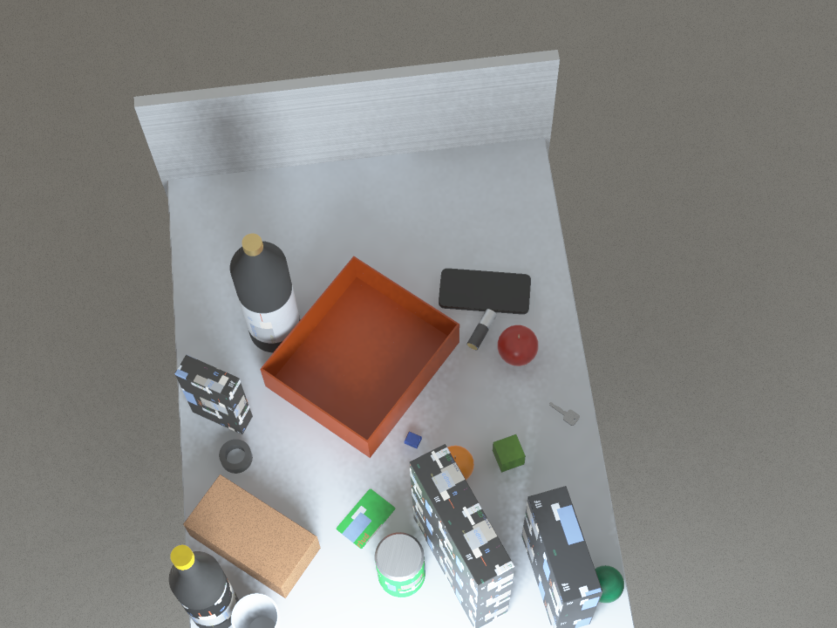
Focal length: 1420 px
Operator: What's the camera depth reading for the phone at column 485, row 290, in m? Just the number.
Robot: 2.40
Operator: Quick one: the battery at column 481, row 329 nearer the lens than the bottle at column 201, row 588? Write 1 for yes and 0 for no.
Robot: 0
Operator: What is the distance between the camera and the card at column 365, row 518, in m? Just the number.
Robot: 2.25
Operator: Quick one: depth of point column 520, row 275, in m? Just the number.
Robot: 2.41
